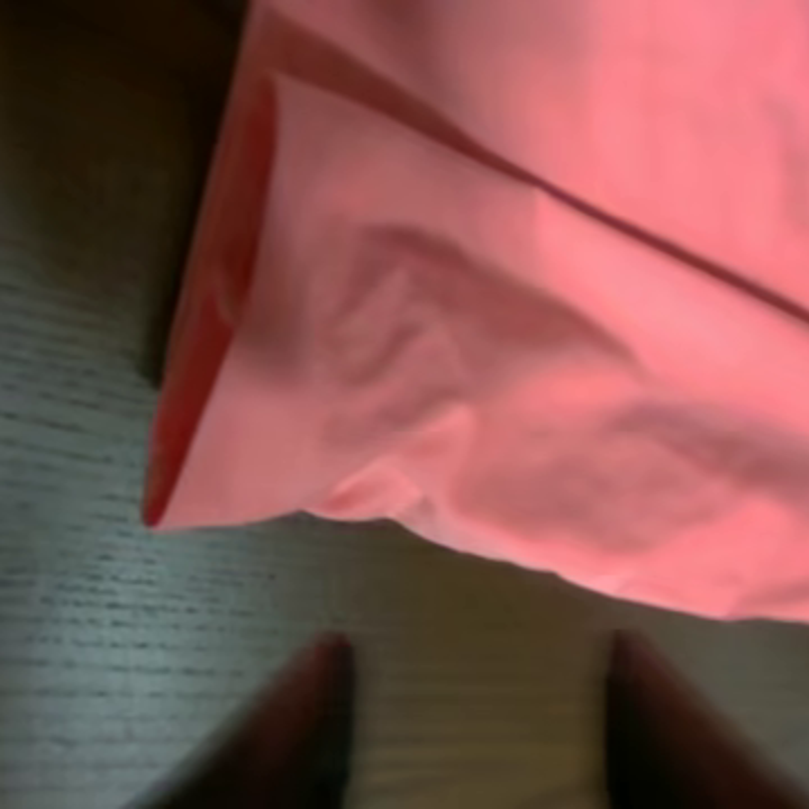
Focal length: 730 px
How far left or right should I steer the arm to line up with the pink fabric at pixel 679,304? 2.4 in right, more or less.
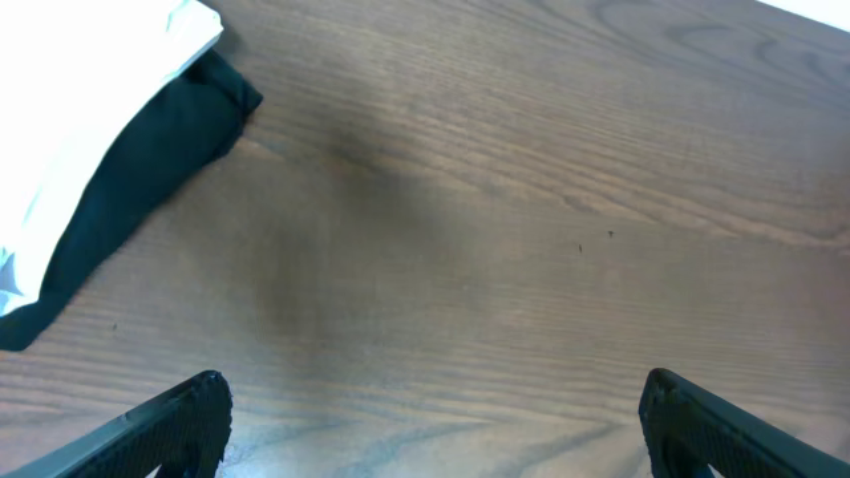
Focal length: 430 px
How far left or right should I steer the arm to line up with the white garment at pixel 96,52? 7.1 in left, more or less.
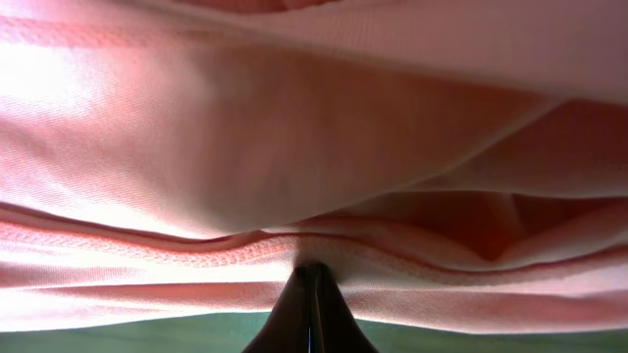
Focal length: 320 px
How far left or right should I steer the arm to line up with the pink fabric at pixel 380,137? 0.7 in right, more or less.
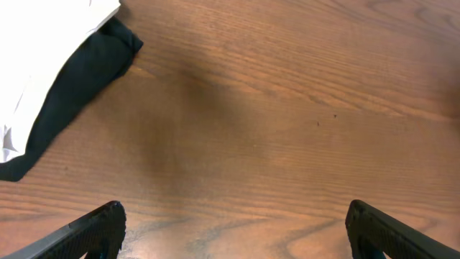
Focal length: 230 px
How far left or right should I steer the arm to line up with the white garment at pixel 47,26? 7.1 in left, more or less.
